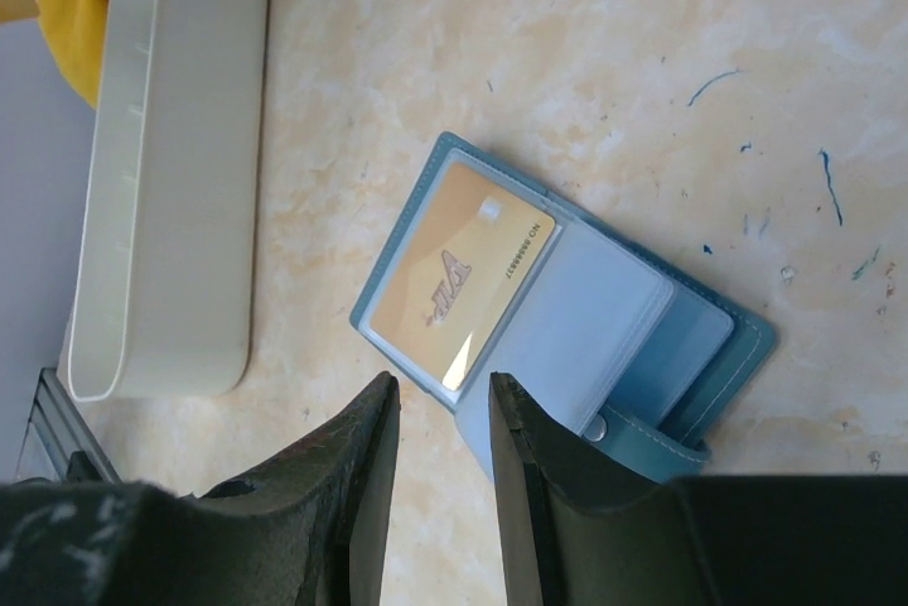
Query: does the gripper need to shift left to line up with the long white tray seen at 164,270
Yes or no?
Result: Yes
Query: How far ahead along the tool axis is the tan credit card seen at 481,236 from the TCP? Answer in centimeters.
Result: 9.0 cm
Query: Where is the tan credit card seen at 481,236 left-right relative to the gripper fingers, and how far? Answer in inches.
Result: 0.5 in to the right
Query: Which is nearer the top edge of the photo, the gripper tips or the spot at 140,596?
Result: The gripper tips
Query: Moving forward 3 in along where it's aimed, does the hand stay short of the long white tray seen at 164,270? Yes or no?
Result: Yes
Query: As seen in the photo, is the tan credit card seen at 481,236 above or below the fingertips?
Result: Above
